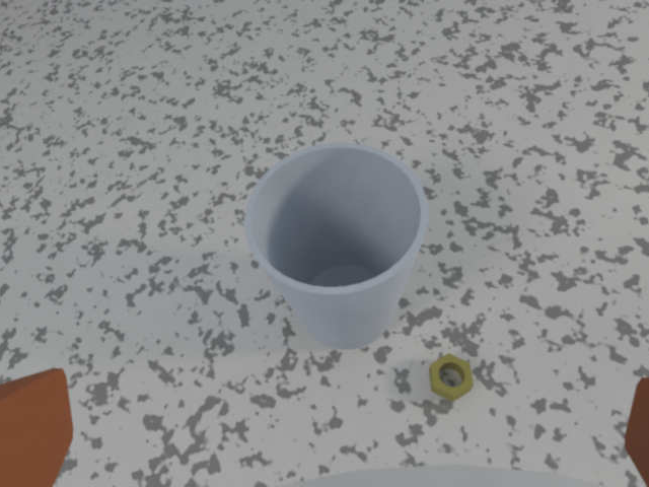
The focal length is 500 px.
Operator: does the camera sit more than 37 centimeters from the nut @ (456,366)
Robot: no
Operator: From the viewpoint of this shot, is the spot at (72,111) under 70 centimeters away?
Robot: yes
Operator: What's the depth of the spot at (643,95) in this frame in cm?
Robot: 35.1 centimeters
